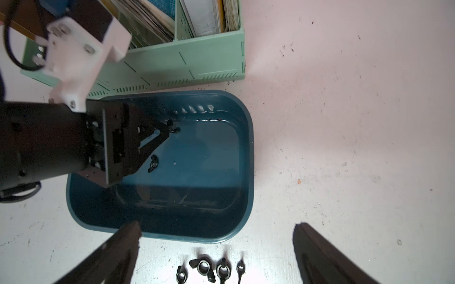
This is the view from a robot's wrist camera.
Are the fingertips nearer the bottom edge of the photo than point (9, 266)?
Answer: no
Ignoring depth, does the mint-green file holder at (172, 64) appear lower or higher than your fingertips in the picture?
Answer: higher
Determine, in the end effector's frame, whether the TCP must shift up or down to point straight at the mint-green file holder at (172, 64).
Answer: up
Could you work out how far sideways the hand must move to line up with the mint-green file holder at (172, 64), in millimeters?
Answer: left by 71 millimeters
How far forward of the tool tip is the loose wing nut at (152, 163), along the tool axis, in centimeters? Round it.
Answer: 15 centimeters
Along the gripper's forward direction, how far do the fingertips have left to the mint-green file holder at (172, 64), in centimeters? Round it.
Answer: 19 centimeters
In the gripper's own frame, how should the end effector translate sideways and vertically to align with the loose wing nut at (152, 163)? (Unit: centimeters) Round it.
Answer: left by 11 centimeters, down by 6 centimeters
